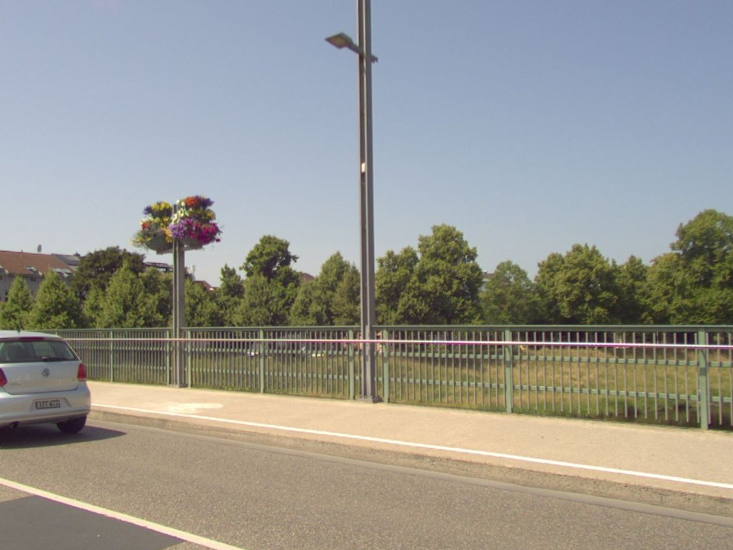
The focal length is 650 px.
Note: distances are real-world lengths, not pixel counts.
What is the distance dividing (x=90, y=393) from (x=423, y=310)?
70.6 metres

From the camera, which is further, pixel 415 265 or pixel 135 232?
pixel 415 265

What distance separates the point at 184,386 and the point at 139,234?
11.6 ft

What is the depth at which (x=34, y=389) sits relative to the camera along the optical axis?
7.12m

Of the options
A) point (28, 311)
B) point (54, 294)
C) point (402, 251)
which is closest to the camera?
point (54, 294)

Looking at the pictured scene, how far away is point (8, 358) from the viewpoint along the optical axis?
7237 millimetres

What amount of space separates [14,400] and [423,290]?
72.3 m

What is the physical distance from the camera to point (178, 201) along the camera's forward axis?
13.8 metres

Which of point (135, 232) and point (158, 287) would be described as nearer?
point (135, 232)

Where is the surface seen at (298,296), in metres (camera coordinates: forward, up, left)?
(74.45, -2.46, 7.95)

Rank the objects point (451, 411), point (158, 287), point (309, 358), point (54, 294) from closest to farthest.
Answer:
point (451, 411), point (309, 358), point (54, 294), point (158, 287)

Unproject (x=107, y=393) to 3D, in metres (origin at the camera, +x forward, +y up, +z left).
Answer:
(7.96, -1.48, 3.32)

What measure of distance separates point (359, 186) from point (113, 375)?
5.37 meters

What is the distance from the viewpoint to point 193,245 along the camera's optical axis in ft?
45.1

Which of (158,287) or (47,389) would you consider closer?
(47,389)

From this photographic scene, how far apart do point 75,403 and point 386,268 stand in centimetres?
7294

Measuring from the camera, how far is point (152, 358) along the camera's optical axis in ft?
47.4

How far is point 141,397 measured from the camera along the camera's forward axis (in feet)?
40.6

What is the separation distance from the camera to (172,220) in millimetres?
13737

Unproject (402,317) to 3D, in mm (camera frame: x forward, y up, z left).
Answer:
(77941, -4852, -4075)

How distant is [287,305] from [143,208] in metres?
63.6

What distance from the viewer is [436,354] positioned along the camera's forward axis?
34.8 feet

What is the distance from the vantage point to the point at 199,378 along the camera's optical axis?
1357cm
